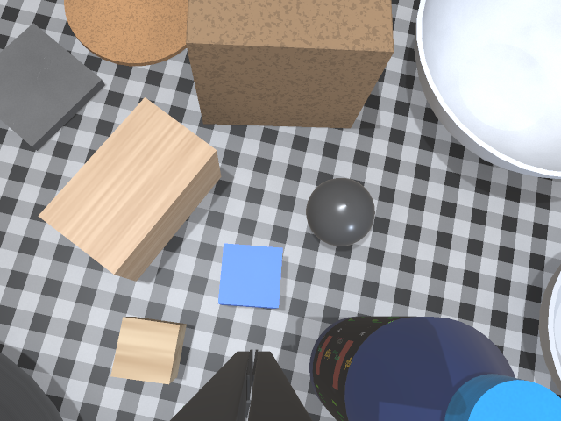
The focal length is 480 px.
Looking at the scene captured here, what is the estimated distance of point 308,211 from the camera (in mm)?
279

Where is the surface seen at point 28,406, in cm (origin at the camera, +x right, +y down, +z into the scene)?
(-13.5, 10.5, 25.4)

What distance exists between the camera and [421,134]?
1.059 feet

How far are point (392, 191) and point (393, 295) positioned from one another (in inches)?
2.64

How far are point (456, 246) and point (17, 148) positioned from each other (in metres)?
0.286

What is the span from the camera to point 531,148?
316 millimetres

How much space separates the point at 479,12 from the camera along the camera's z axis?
1.089ft

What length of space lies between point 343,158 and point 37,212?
0.196 meters

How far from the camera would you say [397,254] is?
11.95 inches

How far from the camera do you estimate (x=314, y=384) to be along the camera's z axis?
270 mm

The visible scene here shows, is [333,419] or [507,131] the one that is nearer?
[333,419]

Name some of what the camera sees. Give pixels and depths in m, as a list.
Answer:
- box (287, 60): 0.234 m
- block (251, 276): 0.261 m
- bowl (495, 78): 0.332 m
- bottle (421, 374): 0.149 m
- tile (42, 86): 0.302 m
- ball (340, 211): 0.265 m

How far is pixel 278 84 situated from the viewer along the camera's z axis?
259 millimetres

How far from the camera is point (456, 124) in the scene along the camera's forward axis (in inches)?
10.38

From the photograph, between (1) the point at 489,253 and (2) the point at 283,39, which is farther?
(1) the point at 489,253

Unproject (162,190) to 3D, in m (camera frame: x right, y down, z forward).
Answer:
(-0.062, -0.010, 0.249)

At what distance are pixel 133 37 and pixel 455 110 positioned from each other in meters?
0.222

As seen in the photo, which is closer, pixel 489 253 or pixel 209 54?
pixel 209 54
